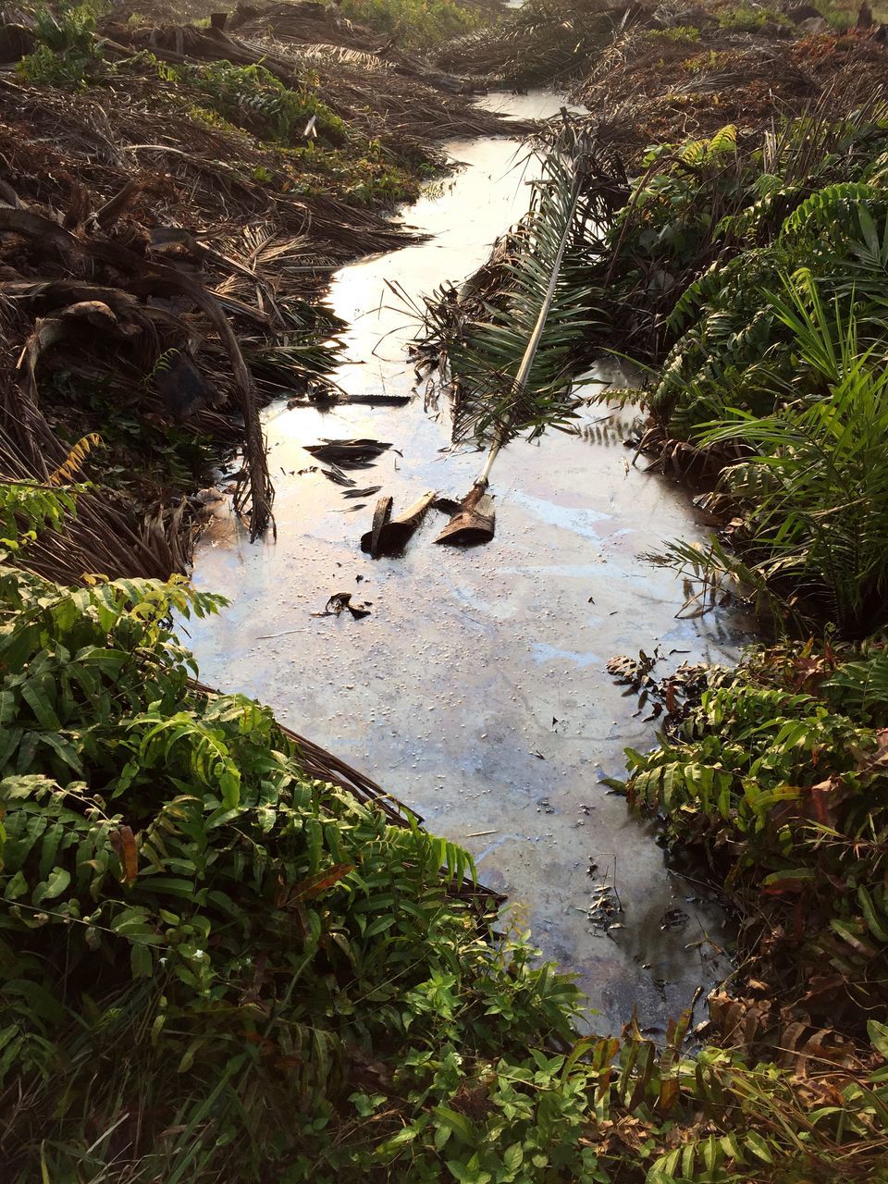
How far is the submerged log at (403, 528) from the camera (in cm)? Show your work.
Opposite edges: (430, 491), (388, 557)
Real span ≈ 30.7 cm
Apparent span = √((430 − 388)² + (557 − 491)²) = 78 px
Focal length ≈ 890 px
Distance = focal length × real span ÷ apparent span = 890 × 30.7 ÷ 78 = 350.3 cm
